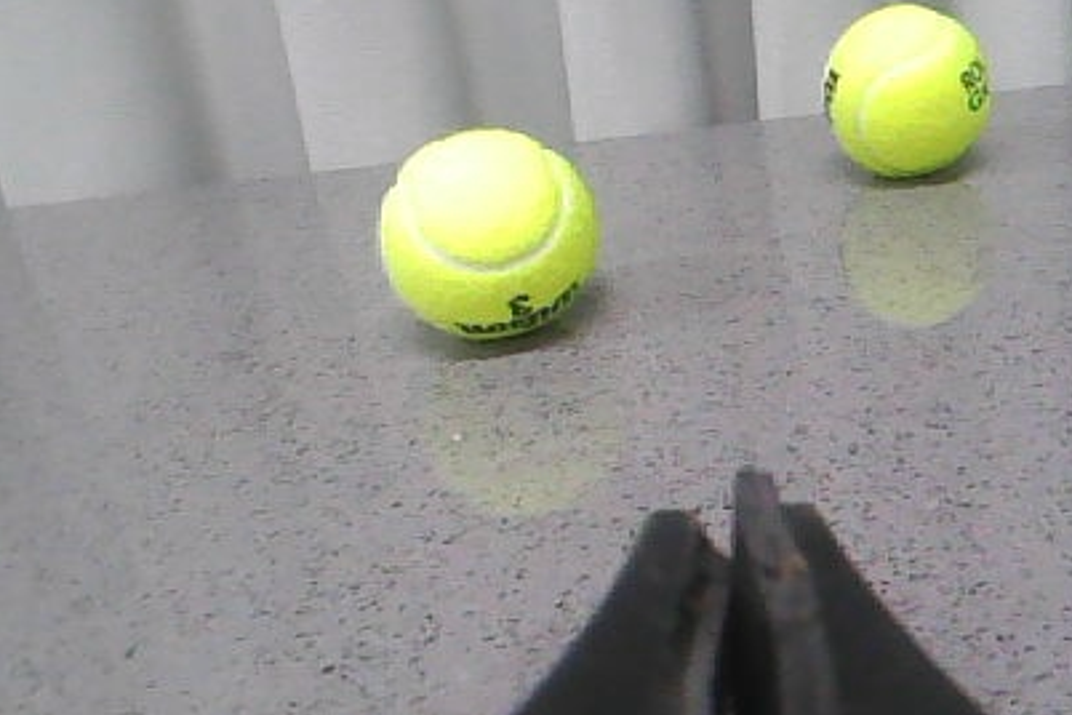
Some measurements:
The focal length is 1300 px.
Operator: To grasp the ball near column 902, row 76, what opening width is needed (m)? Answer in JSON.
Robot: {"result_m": 0.065}
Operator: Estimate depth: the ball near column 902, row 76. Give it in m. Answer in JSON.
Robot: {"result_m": 0.519}
